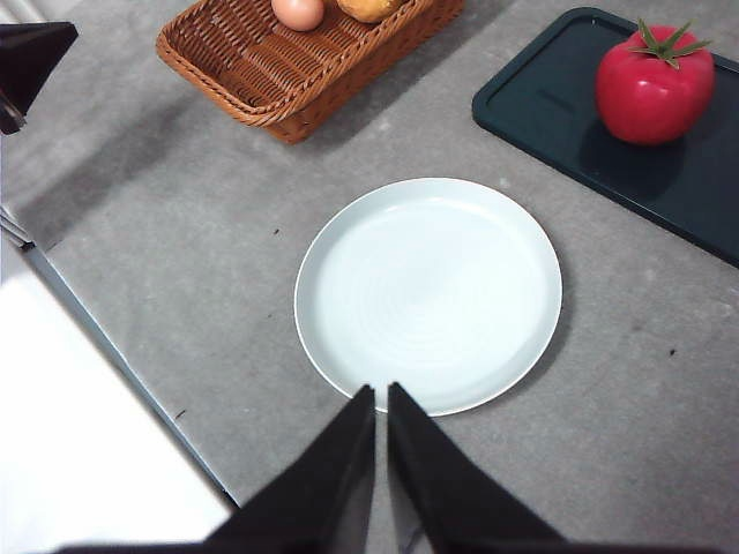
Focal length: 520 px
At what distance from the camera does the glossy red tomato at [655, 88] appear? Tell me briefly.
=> That's 344 millimetres.
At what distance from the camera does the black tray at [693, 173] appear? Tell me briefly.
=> About 377 millimetres from the camera.
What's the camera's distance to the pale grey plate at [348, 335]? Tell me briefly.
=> I'd say 369 millimetres.
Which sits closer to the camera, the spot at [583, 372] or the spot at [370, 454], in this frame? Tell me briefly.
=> The nearer one is the spot at [370, 454].
